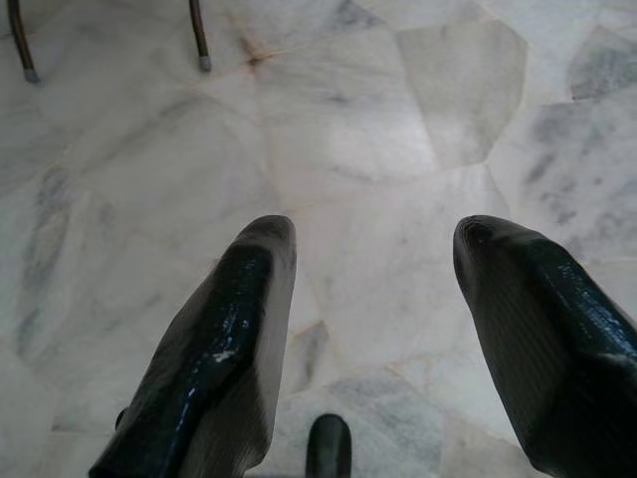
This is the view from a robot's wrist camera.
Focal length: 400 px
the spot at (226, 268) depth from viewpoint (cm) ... 7
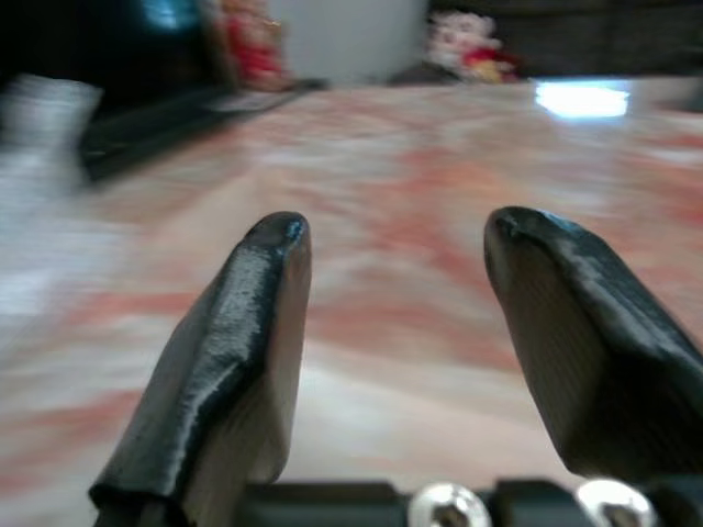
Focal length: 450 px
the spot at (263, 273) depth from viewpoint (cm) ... 7
